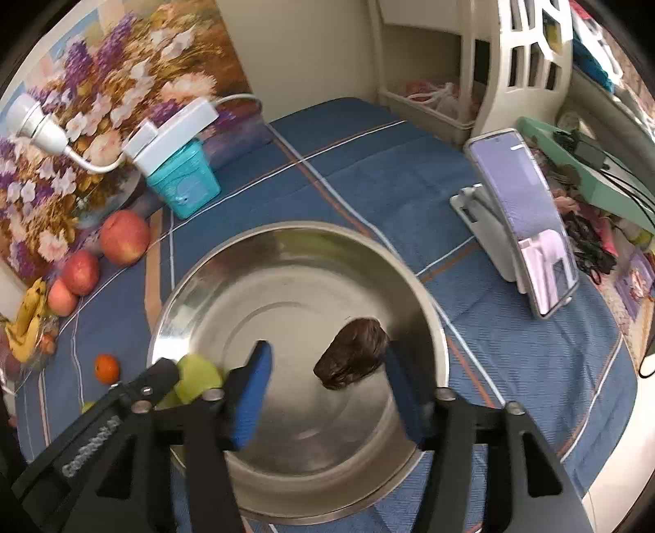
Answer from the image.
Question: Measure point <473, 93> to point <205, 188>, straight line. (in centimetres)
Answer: 41.6

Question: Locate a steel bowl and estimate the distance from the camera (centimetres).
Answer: <409, 283>, 16.7 centimetres

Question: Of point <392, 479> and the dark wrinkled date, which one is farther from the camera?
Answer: dark wrinkled date

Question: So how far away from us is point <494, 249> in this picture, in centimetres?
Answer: 19.8

